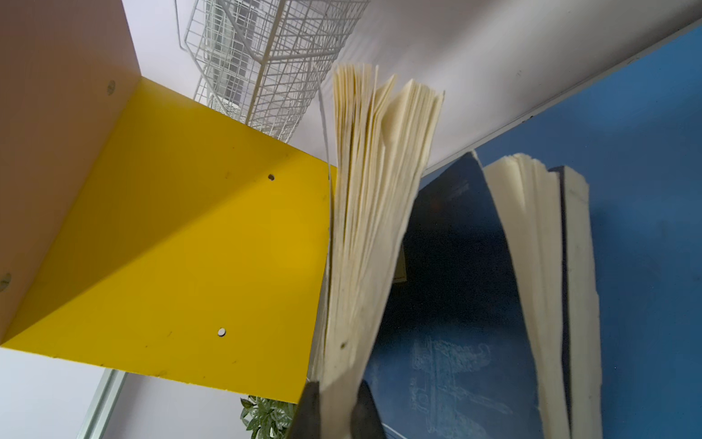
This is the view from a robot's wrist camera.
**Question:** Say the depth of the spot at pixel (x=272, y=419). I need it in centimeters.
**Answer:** 33.7

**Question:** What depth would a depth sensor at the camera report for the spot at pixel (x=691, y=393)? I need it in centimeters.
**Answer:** 10.5

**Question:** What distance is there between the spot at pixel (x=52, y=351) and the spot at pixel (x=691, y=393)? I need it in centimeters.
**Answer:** 31.1

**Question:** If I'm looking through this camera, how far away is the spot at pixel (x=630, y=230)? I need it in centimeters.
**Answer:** 13.4

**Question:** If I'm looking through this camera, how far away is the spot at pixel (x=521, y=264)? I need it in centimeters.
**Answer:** 11.3

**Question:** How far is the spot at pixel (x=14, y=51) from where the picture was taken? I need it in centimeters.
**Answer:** 12.3

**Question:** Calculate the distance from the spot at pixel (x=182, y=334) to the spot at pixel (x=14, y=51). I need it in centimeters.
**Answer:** 17.4

